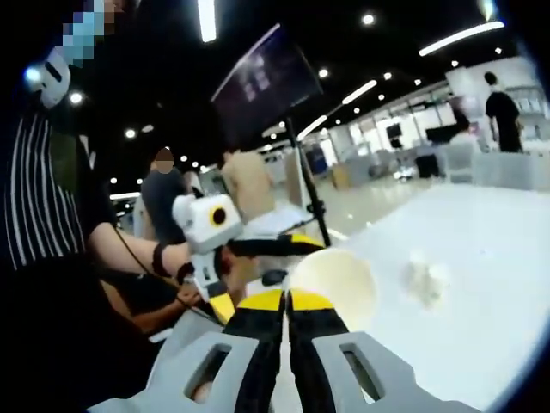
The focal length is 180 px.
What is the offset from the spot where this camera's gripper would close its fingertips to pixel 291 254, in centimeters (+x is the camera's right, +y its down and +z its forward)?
(-0.1, 1.1, 13.4)

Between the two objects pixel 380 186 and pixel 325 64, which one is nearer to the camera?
pixel 325 64

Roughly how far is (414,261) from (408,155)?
18.300ft

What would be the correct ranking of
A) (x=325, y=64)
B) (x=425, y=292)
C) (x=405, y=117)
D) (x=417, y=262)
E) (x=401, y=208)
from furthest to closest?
(x=405, y=117)
(x=325, y=64)
(x=401, y=208)
(x=417, y=262)
(x=425, y=292)

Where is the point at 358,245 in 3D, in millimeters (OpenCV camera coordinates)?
(280, 137, 638)

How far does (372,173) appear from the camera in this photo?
5.142 meters

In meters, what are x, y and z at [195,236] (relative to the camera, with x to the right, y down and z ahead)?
(-0.113, 0.034, 0.210)

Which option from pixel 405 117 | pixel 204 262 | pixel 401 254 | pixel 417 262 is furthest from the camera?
pixel 405 117

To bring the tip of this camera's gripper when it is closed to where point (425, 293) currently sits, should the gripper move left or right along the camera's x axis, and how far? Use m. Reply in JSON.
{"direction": "right", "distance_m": 0.273}

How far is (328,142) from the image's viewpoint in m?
5.412

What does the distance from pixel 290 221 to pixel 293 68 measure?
1.844 ft

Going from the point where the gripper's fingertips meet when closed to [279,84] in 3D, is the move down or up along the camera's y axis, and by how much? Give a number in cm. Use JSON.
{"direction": "up", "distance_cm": 49.3}

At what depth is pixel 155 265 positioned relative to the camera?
269mm

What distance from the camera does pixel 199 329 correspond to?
0.268 metres

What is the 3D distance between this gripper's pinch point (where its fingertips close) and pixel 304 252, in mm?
130

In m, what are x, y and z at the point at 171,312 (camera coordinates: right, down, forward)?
(-0.525, 0.480, 0.624)

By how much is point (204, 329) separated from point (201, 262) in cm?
19.3

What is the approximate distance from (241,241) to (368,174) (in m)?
5.619

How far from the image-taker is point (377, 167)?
5116 millimetres

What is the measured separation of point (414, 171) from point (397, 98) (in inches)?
95.67

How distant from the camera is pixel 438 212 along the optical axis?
0.576m

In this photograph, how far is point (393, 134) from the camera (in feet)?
12.404

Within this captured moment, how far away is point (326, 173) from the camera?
5.727 m

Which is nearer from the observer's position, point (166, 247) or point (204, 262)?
point (204, 262)

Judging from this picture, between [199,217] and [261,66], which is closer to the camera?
[199,217]

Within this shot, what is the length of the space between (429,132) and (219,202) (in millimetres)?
5592

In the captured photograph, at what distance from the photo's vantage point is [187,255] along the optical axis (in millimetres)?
248
